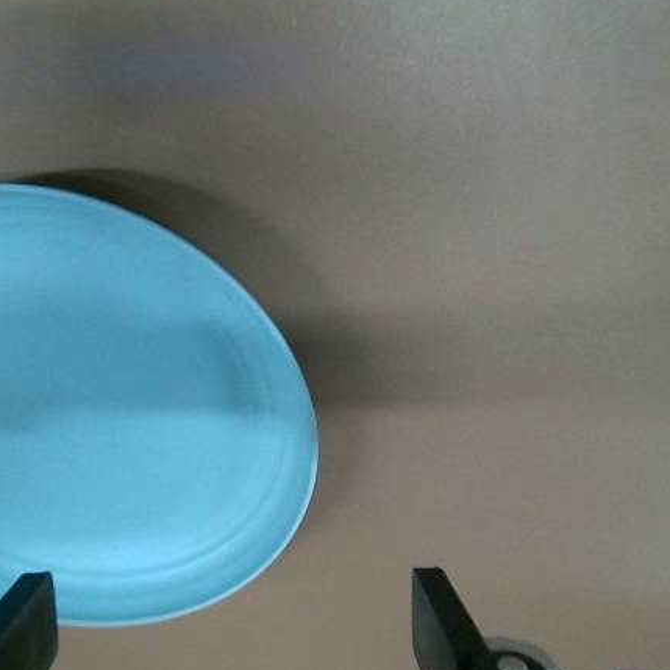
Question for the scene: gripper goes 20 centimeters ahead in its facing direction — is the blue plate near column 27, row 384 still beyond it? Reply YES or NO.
NO
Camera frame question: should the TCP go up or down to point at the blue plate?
up
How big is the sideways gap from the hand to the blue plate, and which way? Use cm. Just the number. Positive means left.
+9.0
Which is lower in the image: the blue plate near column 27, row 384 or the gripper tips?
the gripper tips
